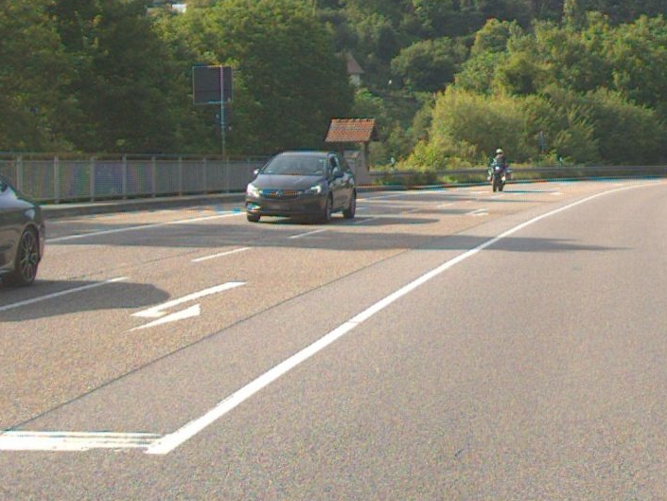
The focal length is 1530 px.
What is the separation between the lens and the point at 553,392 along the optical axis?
10062 millimetres

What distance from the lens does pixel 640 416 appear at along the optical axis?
918cm

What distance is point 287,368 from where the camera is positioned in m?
11.2

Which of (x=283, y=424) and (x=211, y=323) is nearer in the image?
(x=283, y=424)

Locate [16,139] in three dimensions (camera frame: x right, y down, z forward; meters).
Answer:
(-8.72, -2.98, 44.25)

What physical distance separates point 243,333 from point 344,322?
1.24 m

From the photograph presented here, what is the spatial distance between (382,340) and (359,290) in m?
4.79

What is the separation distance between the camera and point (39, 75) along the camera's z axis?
45.7 m

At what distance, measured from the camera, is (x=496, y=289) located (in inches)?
708

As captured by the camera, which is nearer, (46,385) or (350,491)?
(350,491)

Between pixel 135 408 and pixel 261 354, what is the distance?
2.53 metres

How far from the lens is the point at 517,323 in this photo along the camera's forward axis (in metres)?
14.3

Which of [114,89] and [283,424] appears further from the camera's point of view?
[114,89]

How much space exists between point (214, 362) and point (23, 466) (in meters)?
3.88

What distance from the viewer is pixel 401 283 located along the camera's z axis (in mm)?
18530

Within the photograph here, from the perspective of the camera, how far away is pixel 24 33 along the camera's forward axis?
1729 inches

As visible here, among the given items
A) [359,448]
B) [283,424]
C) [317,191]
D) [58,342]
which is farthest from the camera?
[317,191]

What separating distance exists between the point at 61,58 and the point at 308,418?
45078mm

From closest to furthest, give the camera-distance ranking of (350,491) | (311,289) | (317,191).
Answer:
1. (350,491)
2. (311,289)
3. (317,191)

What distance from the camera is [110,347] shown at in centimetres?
1255

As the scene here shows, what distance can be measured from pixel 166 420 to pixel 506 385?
7.81 feet

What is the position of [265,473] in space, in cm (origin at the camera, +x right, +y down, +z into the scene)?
(-32, 103, 765)

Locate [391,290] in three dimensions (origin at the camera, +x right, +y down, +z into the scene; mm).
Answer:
(669, 432, 17778)
